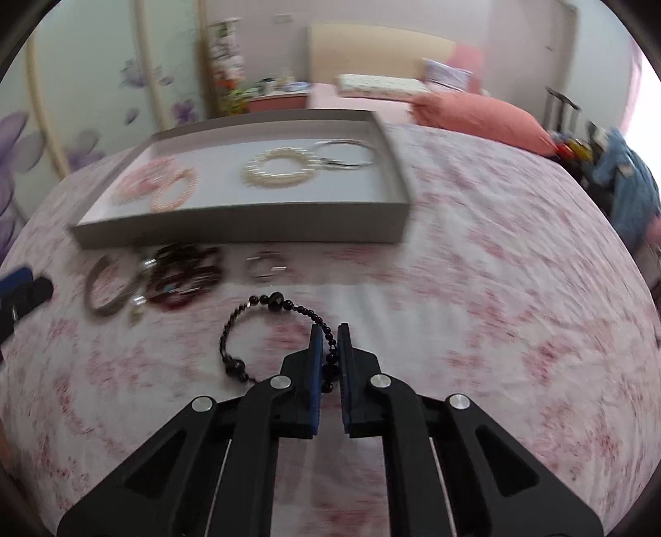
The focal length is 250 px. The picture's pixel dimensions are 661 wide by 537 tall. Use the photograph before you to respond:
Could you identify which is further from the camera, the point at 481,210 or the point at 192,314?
the point at 481,210

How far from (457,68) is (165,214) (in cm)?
237.2

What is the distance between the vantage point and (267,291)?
0.481 ft

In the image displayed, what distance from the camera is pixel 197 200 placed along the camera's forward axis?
0.206 meters

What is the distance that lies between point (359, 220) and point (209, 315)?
10.6 centimetres

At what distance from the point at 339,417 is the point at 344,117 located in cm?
31.3

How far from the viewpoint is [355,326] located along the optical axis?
133 mm

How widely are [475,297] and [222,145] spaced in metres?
0.324

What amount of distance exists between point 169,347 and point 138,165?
289 millimetres

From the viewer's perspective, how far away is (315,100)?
4.489ft

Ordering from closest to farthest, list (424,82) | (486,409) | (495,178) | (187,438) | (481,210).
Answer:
(187,438)
(486,409)
(481,210)
(495,178)
(424,82)

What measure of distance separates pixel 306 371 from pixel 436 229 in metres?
0.148

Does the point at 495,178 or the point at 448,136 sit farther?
the point at 448,136

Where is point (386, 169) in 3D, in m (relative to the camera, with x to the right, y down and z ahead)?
(0.051, -0.091, 0.219)

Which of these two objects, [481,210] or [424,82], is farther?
[424,82]

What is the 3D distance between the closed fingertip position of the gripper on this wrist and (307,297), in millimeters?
29

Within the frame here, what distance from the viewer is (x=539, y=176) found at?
0.891 feet

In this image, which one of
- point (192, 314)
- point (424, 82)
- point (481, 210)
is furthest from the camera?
point (424, 82)

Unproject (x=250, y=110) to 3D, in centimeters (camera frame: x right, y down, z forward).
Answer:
(-60.9, -119.2, 160.1)

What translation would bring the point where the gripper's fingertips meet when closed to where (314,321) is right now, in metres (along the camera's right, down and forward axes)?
(-0.009, -0.009, 0.003)

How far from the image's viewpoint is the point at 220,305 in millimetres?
140

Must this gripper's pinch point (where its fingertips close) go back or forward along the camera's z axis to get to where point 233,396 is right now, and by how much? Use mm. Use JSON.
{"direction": "back", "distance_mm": 22}

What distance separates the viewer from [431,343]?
12.5cm

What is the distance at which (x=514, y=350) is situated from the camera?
0.387ft

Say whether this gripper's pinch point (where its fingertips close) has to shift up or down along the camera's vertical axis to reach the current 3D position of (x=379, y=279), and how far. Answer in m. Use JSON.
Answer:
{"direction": "up", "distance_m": 0.030}

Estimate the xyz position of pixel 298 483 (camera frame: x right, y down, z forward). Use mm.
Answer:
(-14, 95, 82)

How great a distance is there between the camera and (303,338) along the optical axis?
129 millimetres
